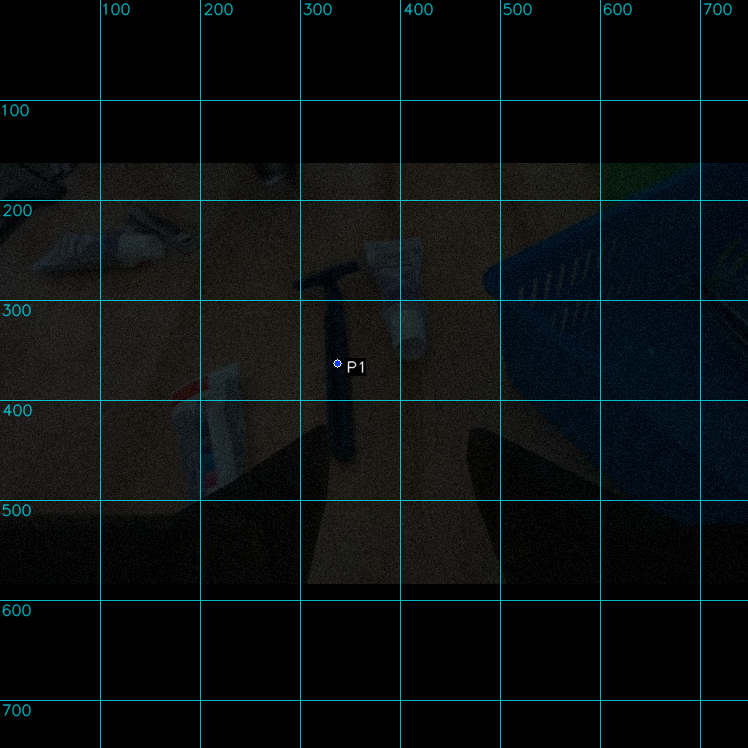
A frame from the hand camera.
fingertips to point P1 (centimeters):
8.3
